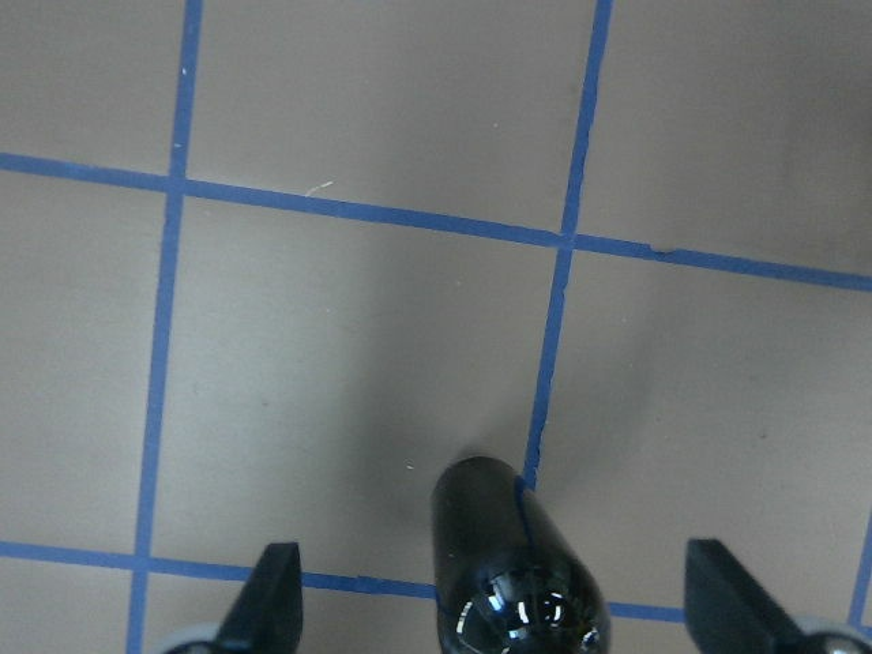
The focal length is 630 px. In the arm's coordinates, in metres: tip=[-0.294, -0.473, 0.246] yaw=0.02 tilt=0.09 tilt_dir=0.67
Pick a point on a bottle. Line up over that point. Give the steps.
Bottle: at (515, 593)
Where the gripper would land: (437, 403)
Offset right in the picture ~ 0.019 m
Offset up in the picture ~ -0.044 m
Picture right, in the arm's axes = (cos(yaw), sin(yaw)) = (cos(0.02), sin(0.02)) = (1.000, 0.020)
Picture up, in the arm's axes = (-sin(yaw), cos(yaw)) = (-0.020, 1.000)
Move = offset right * picture right + offset up * picture up = 0.019 * (1.000, 0.020) + (-0.044) * (-0.020, 1.000) = (0.020, -0.044) m
New position = tip + move = (-0.294, -0.473) + (0.020, -0.044) = (-0.274, -0.517) m
Length of the move = sqrt(0.020**2 + (-0.044)**2) = 0.048 m
Already lined up (within 0.02 m)? 0.048 >= 0.02, so no
